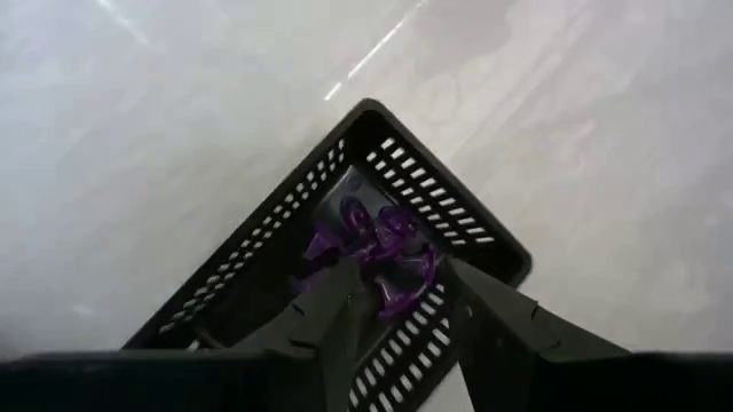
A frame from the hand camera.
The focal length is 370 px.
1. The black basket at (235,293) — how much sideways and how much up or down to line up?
8.3 cm left; 5.6 cm down
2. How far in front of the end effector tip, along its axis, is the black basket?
7.6 cm
